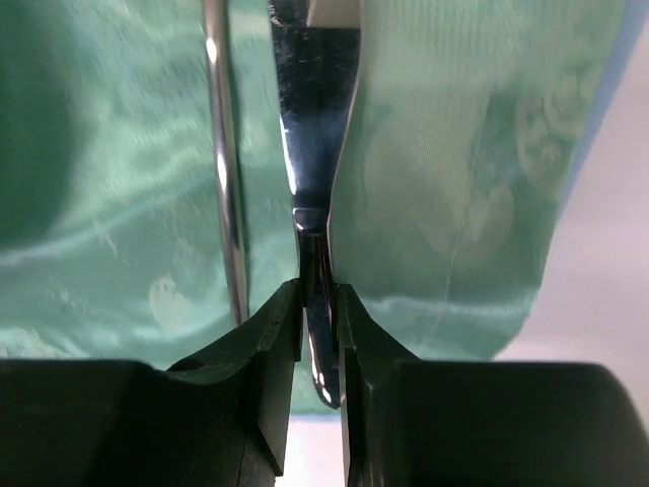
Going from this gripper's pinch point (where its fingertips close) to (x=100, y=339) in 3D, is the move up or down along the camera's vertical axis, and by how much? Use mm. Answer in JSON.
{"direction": "down", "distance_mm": 27}

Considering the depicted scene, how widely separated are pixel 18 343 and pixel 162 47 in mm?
165

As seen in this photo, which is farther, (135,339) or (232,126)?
(135,339)

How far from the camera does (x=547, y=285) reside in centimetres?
15.5

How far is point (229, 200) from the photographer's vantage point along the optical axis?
0.452 feet

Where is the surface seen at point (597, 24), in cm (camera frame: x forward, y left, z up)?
(10.3, -6.9, 5.6)

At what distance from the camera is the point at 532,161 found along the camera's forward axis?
0.121m

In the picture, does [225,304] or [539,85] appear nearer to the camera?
[539,85]

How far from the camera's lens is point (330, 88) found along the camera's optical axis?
0.332ft

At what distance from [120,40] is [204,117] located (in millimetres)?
30

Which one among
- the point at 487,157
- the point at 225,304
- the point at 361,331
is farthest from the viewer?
the point at 225,304

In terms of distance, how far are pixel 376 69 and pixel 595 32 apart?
2.28 inches

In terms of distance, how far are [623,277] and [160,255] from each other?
178 millimetres

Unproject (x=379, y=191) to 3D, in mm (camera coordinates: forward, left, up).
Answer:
(131, -15, 16)

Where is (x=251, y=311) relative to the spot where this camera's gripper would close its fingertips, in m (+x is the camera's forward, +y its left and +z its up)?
(0.019, 0.029, -0.011)

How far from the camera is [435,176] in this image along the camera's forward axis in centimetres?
12.7

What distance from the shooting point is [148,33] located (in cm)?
11.2

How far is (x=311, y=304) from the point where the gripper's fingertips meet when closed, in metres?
0.012

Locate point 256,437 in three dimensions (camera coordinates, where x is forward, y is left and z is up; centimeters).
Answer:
(6.7, 1.3, -3.4)

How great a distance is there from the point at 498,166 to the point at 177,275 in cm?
12.6

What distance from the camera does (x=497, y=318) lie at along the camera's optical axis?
145mm

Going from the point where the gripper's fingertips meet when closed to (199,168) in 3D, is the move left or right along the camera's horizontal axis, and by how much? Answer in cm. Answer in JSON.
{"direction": "left", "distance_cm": 3.9}

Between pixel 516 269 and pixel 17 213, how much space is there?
7.23 inches

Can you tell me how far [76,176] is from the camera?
0.454ft

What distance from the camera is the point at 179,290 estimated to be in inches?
6.49

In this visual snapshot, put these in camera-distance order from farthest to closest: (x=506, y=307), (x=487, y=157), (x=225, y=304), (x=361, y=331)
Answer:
(x=225, y=304)
(x=506, y=307)
(x=487, y=157)
(x=361, y=331)

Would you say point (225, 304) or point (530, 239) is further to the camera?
point (225, 304)
